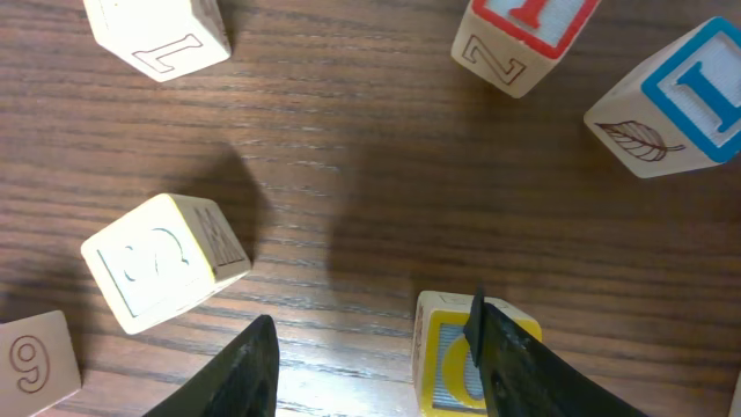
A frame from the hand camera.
If the block at pixel column 166, row 256 should be pushed toward the cube at pixel column 665, row 119, do the fingers go on its right or left side in the camera image?
A. left
B. right
Answer: A
Trimming one side off the image so that the block at pixel column 166, row 256 is cut out, which side goes, the left or right?
A. left
B. right
Answer: A
In which direction, left or right, would the cube at pixel column 665, row 119 travel across the frame if it were brought toward the middle?
A. right
B. left
Answer: B
